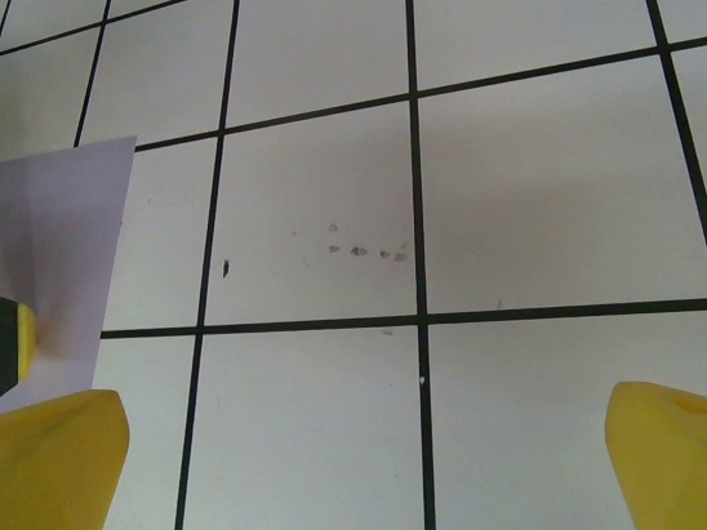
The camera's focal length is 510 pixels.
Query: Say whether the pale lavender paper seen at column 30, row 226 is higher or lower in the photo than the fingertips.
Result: Higher.
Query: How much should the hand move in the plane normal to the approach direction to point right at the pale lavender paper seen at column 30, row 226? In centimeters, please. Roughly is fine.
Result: Left: 18 cm, down: 5 cm.
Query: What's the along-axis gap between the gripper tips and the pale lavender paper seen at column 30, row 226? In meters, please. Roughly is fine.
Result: Approx. 0.19 m.
